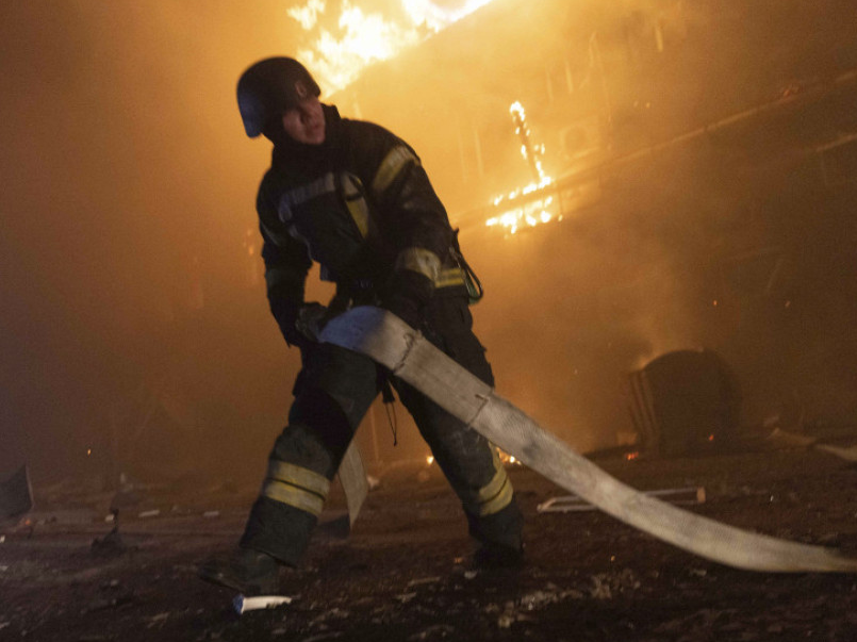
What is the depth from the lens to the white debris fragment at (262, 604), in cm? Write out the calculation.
Edges: (233, 610), (291, 597)
Actual size across the view: about 18.5 cm
Apparent size = sqrt((291 - 233)^2 + (610 - 597)^2) = 59 px
Focal length: about 680 px
Depth = focal length * actual size / apparent size = 680 * 18.5 / 59 = 213.2 cm
